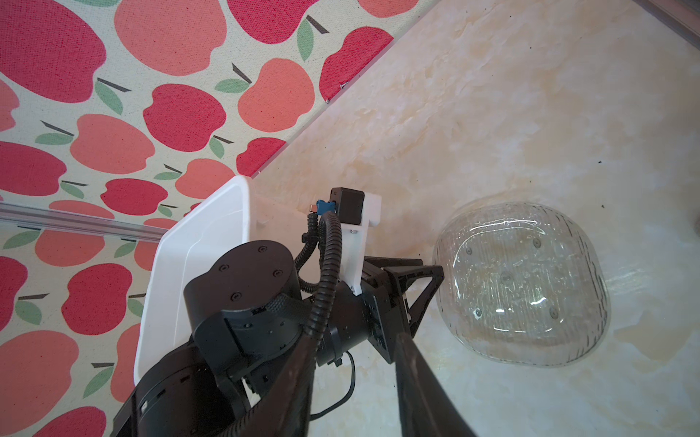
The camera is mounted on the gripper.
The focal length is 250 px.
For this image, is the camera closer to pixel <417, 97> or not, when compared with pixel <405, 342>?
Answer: no
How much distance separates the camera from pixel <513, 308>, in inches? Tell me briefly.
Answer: The camera is 9.9 inches from pixel <513, 308>.
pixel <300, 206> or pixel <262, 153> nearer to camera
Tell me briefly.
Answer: Pretty sure it's pixel <300, 206>.
